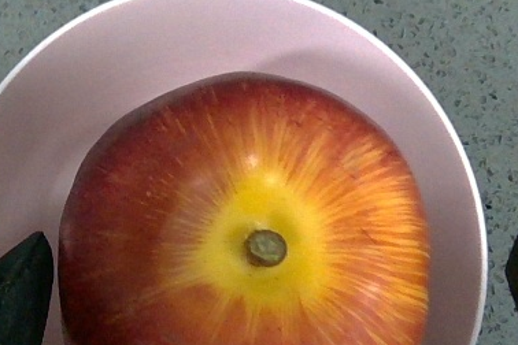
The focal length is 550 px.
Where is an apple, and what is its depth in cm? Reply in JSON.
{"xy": [243, 233], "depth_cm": 9.0}
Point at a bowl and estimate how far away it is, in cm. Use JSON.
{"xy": [155, 41], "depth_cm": 13.7}
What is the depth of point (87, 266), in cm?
9.0
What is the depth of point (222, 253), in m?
0.089
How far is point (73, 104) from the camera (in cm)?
13.3
